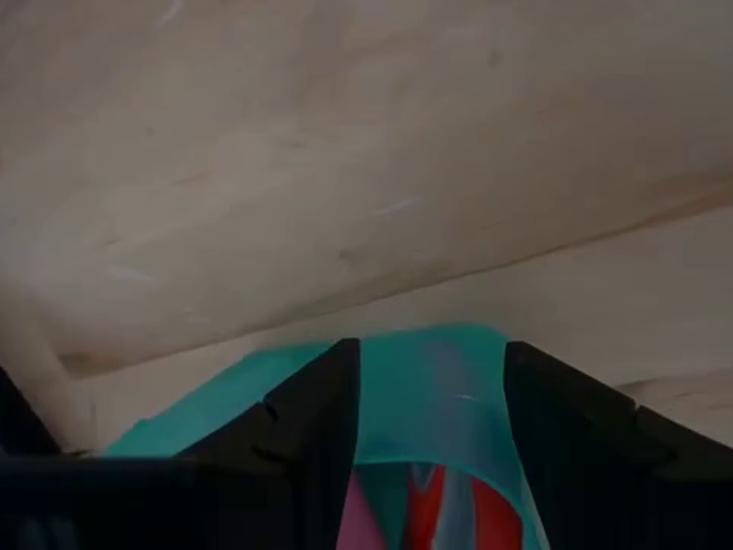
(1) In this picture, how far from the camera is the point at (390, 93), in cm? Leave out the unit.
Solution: 14.3
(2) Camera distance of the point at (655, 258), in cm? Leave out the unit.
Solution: 13.7
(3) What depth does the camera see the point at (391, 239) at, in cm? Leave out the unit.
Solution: 16.3
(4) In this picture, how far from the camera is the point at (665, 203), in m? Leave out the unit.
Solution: 0.130
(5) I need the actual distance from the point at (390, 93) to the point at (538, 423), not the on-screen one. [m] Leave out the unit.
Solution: 0.101
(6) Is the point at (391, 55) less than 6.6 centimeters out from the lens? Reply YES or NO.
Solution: NO
